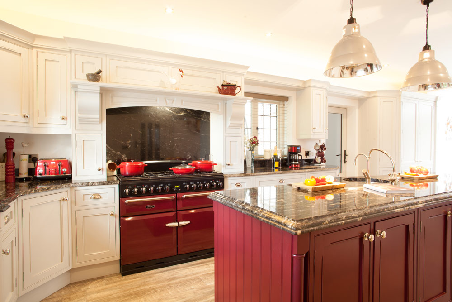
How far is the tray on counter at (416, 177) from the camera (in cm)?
252.0
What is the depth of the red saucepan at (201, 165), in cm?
327.1
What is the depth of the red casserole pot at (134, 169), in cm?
285.4
